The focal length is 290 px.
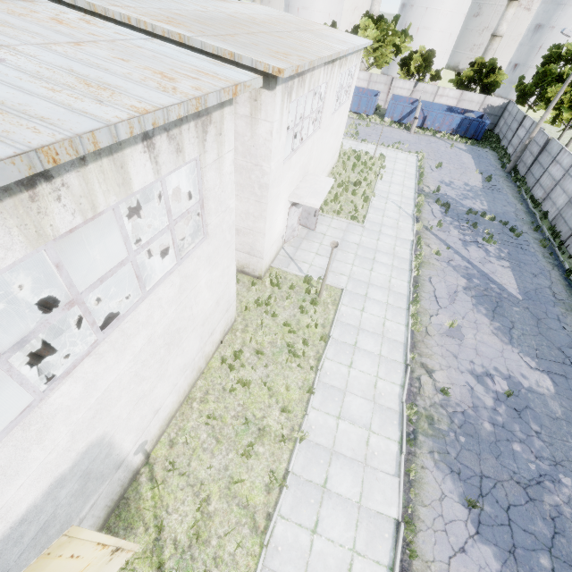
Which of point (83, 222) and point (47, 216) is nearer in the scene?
point (47, 216)

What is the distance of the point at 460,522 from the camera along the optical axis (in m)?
7.70

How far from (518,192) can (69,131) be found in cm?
3189

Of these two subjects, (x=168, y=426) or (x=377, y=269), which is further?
(x=377, y=269)

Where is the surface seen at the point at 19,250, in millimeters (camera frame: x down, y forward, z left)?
(-386, 3131, 2921)

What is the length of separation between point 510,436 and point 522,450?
17.6 inches

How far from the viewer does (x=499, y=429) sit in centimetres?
964

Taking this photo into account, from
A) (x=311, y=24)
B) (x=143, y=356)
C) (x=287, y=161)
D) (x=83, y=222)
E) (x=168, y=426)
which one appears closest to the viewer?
(x=83, y=222)

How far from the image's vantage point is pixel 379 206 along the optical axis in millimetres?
19922

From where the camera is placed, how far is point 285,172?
11.5 metres

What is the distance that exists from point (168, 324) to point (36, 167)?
14.7 feet

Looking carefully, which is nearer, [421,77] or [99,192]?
[99,192]

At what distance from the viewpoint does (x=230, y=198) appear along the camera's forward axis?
24.9 ft

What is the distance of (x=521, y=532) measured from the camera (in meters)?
7.70

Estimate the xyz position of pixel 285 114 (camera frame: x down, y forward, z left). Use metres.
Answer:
(-5.66, 9.46, 0.01)

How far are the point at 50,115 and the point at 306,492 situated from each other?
9.33 meters

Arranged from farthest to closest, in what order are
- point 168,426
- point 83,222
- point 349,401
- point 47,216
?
point 349,401
point 168,426
point 83,222
point 47,216

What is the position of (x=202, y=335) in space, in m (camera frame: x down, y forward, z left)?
(1.52, 8.78, 2.57)

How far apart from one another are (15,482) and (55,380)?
1.46 meters

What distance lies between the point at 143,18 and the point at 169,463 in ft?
40.0

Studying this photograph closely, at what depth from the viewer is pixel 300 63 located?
8211mm

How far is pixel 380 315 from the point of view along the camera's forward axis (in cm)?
1268

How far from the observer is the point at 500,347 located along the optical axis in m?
12.2
